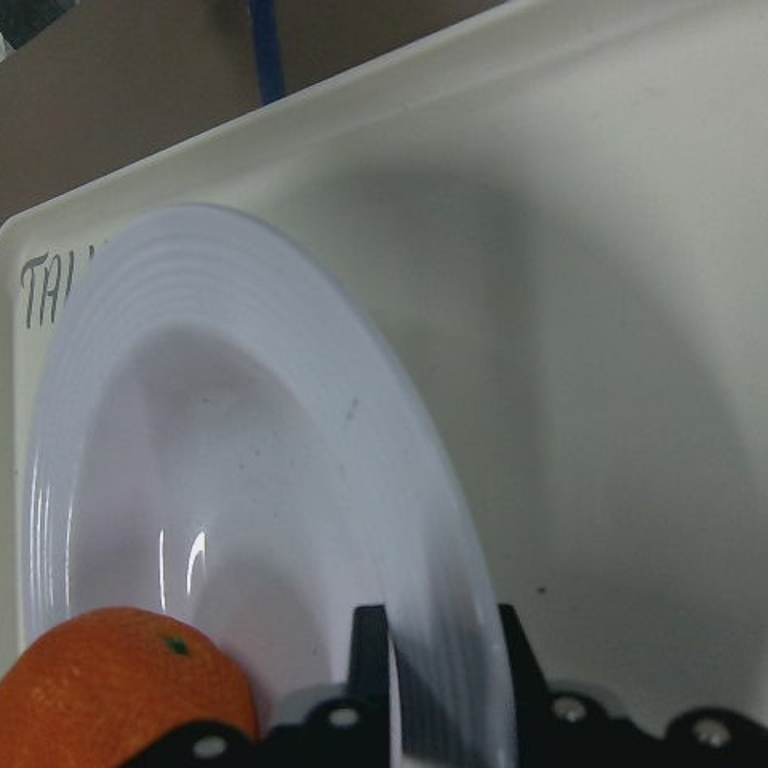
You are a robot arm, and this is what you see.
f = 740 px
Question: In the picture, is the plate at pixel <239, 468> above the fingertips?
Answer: Yes.

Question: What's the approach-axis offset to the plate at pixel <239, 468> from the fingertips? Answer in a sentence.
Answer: Looking down the gripper's axis, the fingertips are behind the plate at pixel <239, 468> by 5.5 centimetres.

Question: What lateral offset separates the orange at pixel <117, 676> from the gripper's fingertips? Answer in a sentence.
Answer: Laterally, the orange at pixel <117, 676> lies away from the gripper tips by 7.1 centimetres left.

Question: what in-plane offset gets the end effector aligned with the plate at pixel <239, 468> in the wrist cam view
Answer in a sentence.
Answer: In the wrist camera view, aligning the jaws with the plate at pixel <239, 468> takes a move of 5.2 centimetres left and 2.8 centimetres up.

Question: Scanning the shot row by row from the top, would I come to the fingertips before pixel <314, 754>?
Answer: Yes.

